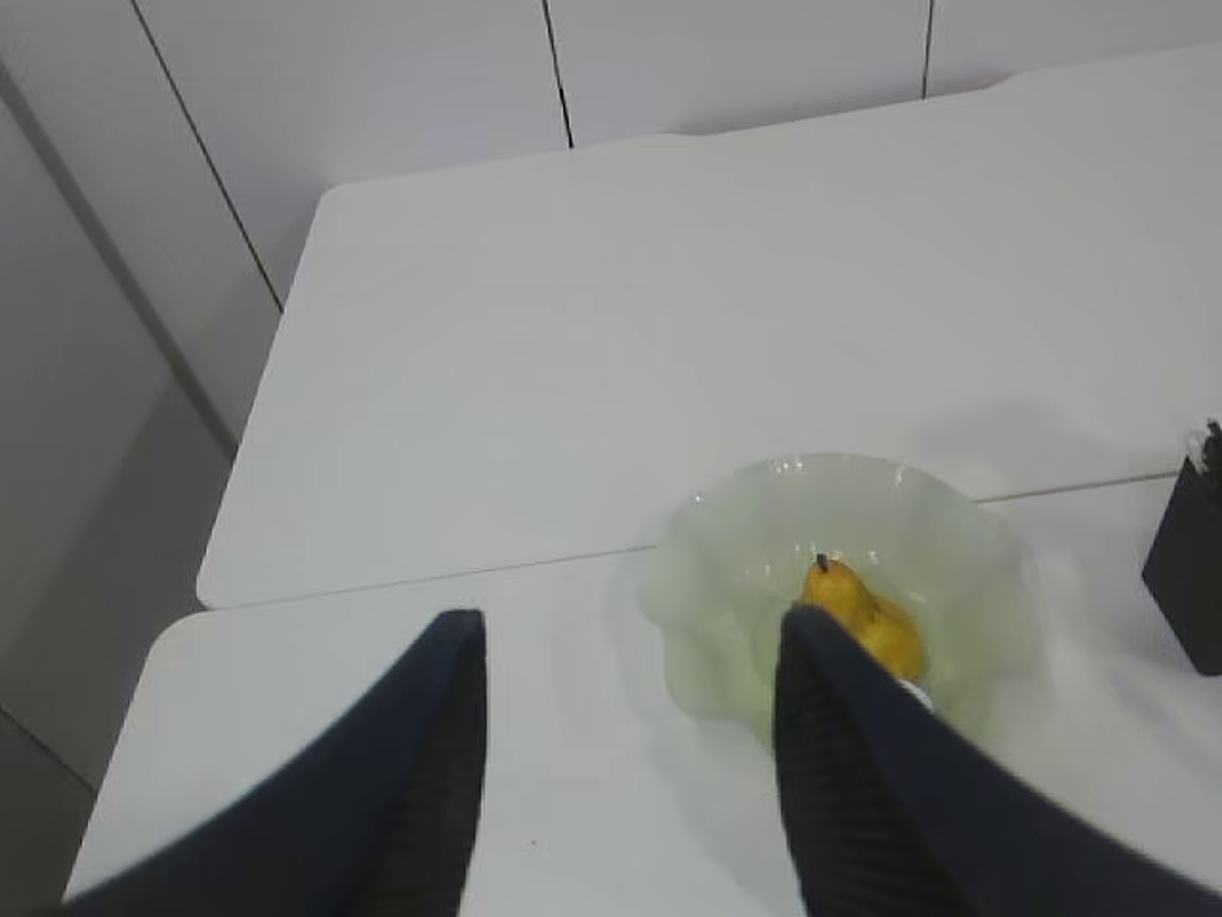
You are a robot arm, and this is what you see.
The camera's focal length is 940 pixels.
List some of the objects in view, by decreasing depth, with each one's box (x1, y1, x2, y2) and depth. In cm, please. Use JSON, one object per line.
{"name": "pale green bowl", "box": [640, 455, 1039, 749], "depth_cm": 59.1}
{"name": "yellow pear", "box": [857, 613, 924, 680], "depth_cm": 50.3}
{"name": "yellow pear", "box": [802, 554, 876, 634], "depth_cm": 49.5}

